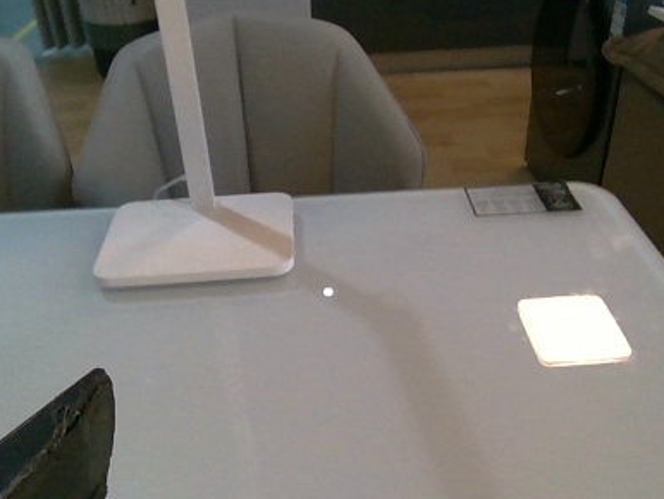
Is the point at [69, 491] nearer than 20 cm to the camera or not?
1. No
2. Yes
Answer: 2.
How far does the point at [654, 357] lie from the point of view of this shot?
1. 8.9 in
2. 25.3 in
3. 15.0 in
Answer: 2.
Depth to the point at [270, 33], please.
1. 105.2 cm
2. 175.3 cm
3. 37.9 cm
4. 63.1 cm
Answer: 1.
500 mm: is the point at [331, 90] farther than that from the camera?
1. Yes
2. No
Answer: 1.
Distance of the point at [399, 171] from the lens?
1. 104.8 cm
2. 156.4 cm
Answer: 1.
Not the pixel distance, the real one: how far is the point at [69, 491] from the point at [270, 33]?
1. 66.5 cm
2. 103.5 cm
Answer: 2.
